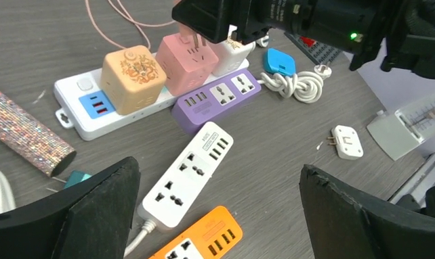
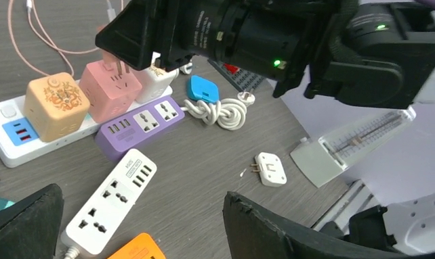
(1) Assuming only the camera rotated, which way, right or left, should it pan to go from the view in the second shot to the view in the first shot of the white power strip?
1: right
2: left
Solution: 2: left
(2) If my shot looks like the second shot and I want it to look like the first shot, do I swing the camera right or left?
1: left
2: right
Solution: 1: left
